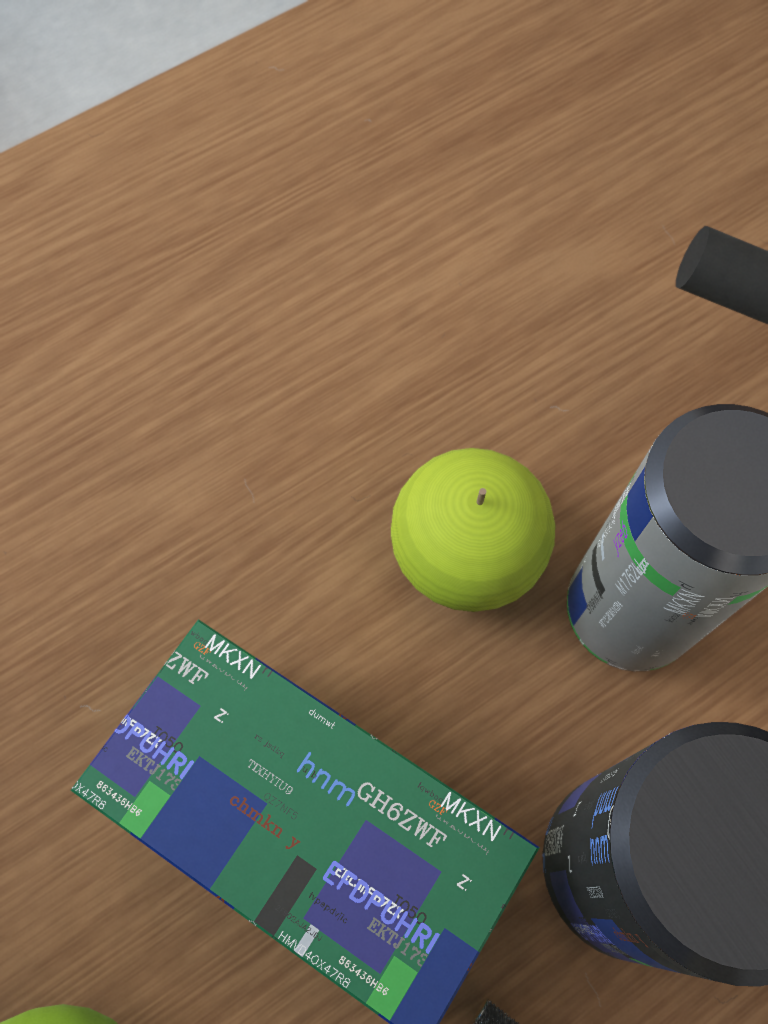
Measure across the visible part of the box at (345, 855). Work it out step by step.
Physical span ≈ 13.0 cm
Opposite edges: (129, 711), (482, 947)
Span in pixels = √((482 - 129)² + (947 - 711)²) = 425 px
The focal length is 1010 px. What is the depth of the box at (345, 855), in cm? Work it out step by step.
Depth = focal length × physical span / span in pixels = 1010 × 13.0 / 425 = 30.9 cm
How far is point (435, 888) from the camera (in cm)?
30.4
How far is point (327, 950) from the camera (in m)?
0.298
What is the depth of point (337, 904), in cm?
30.2
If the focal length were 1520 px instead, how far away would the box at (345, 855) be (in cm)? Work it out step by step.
Depth = focal length × physical span / span in pixels = 1520 × 13.0 / 425 = 46.5 cm
